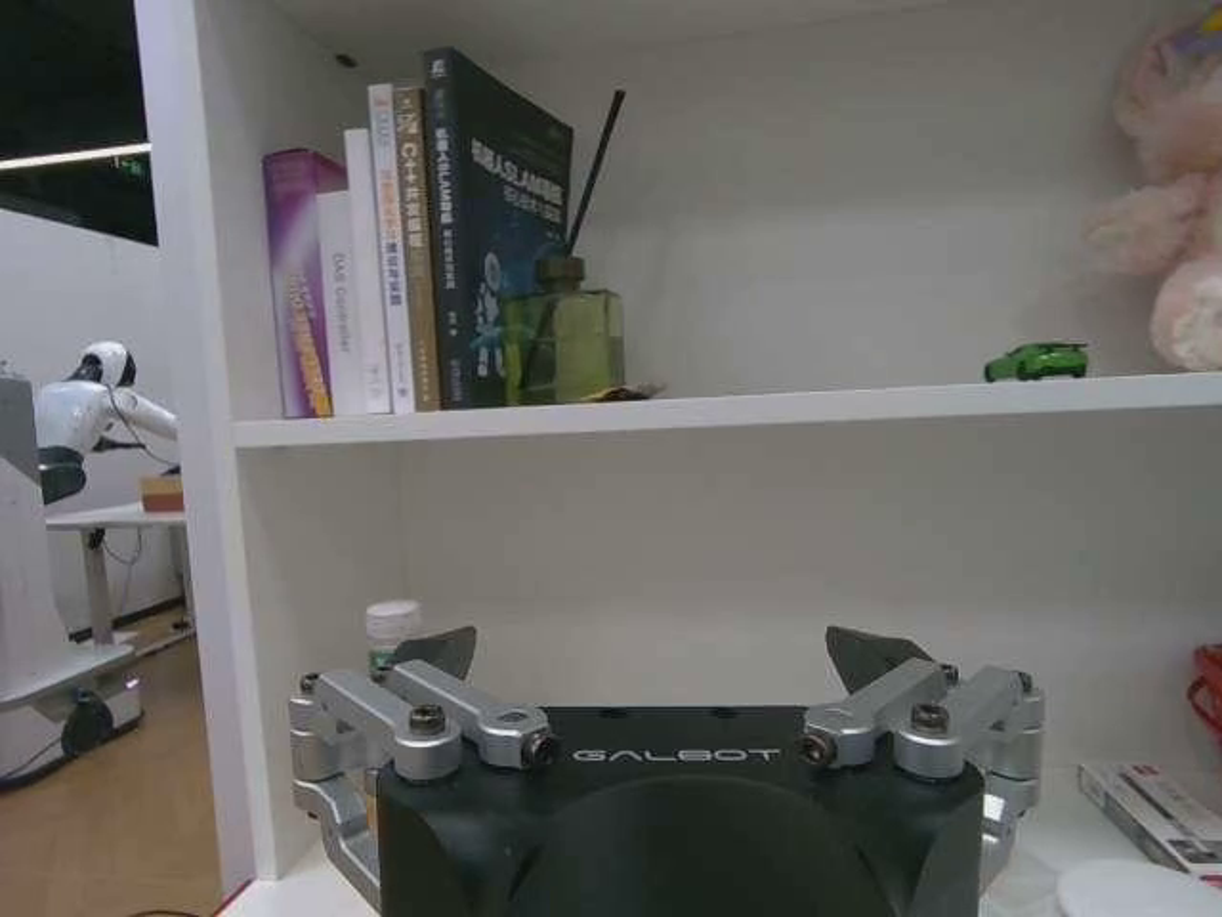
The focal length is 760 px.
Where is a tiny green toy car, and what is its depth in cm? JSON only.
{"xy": [1033, 362], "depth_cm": 47.2}
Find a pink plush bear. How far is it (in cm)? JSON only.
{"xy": [1159, 230], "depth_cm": 52.7}
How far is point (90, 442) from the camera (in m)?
2.70
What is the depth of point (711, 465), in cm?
70.9
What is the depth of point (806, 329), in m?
0.68
